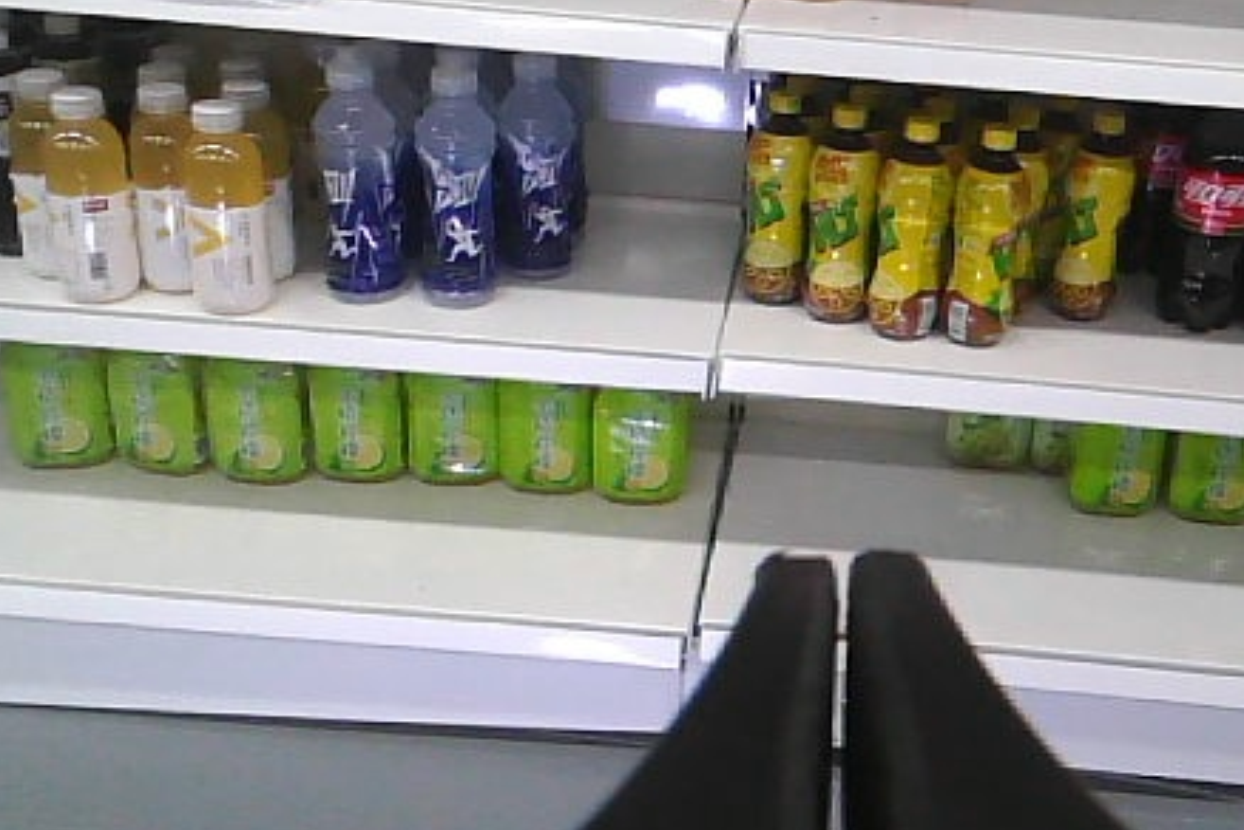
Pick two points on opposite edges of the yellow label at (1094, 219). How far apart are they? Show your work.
True size ≈ 12.9 cm
Opposite edges: (1083, 286), (1105, 157)
Apparent size = √((1105 - 1083)² + (286 - 157)²) = 131 px
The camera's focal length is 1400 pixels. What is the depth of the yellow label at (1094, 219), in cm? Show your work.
Distance from the camera = focal length × true size / apparent size = 1400 × 12.9 / 131 = 137.9 cm
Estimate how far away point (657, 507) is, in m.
1.491
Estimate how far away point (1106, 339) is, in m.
1.339
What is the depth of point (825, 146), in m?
1.274
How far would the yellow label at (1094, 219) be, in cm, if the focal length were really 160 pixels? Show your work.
Distance from the camera = focal length × true size / apparent size = 160 × 12.9 / 131 = 15.8 cm
